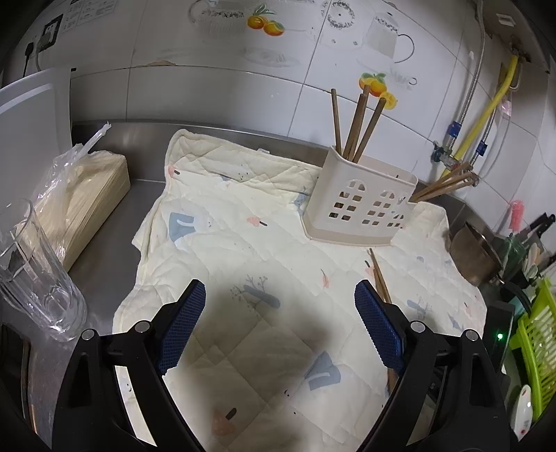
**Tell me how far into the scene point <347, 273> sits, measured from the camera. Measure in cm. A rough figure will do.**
31 centimeters

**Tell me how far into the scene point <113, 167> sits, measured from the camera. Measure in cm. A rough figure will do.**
27 centimeters

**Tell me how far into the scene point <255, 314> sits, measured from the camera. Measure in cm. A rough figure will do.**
22 centimeters

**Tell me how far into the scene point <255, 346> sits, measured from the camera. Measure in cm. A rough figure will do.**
19 centimeters

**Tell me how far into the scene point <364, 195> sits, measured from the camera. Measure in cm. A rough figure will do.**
30 centimeters

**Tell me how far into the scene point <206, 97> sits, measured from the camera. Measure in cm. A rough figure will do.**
31 centimeters

